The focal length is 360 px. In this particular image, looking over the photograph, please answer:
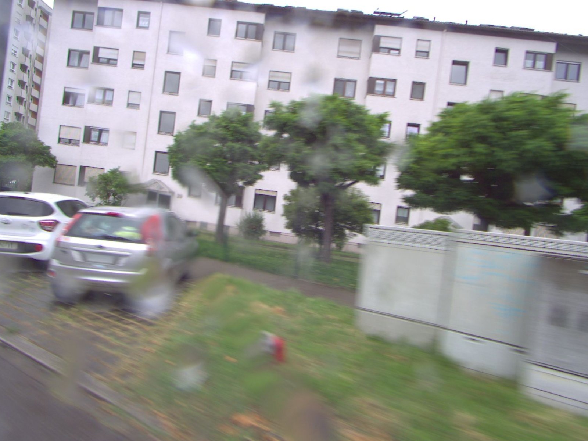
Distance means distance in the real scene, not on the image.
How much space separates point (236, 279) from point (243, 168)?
5762 millimetres

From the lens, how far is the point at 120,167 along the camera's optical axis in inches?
998

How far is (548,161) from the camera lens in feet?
23.8

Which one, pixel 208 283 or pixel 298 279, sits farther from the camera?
pixel 298 279

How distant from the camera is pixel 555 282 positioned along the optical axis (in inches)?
148

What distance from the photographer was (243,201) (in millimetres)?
25813

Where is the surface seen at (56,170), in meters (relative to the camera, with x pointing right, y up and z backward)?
(-17.61, 3.55, -26.25)

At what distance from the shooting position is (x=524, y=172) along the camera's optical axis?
7.89 meters

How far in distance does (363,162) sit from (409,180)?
1323mm

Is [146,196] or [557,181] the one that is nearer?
[557,181]

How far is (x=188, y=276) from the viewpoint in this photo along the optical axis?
7839 millimetres

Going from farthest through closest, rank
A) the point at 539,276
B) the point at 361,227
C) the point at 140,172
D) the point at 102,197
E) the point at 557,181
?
the point at 140,172 → the point at 102,197 → the point at 361,227 → the point at 557,181 → the point at 539,276

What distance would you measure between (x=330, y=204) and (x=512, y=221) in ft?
15.4

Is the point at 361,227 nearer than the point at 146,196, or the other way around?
the point at 361,227

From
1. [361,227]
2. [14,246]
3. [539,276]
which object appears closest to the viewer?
[539,276]

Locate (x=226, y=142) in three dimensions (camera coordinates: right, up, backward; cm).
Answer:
(-243, 267, -1288)

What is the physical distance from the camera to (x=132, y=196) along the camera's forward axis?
82.3 ft

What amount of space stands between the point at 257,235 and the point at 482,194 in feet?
53.0

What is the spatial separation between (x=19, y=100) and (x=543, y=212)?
7834cm

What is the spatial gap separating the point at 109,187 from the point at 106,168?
14.6 ft

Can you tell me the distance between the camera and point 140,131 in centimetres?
2536

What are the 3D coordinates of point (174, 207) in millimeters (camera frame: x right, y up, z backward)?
(-8436, 863, -25205)

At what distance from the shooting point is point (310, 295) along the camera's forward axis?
747cm
